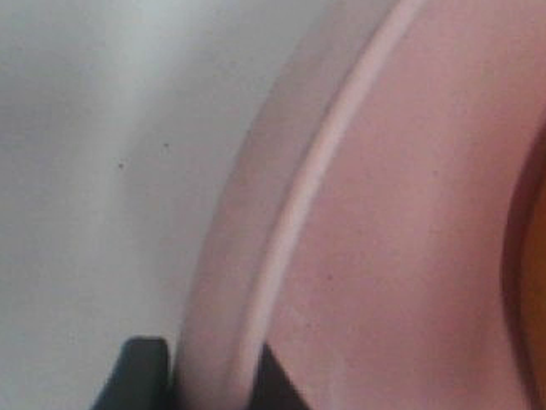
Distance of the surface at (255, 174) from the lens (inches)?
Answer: Its depth is about 4.1 inches.
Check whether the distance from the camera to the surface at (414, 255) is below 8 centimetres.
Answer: No.
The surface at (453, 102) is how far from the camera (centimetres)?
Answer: Close to 14.9 centimetres.
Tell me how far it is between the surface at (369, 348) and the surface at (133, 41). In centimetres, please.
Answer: That's roughly 9.8 centimetres.
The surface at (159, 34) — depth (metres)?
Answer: 0.203 metres or so.
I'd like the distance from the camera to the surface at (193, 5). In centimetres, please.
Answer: Looks like 20.9 centimetres.
